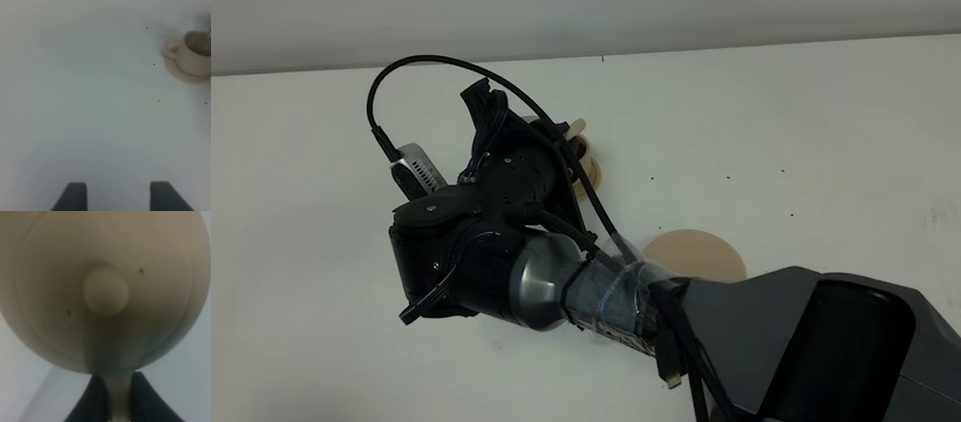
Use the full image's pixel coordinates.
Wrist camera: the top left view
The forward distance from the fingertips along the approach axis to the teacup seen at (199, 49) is 35.8 centimetres.
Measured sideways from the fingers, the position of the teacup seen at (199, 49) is 13.9 centimetres right.
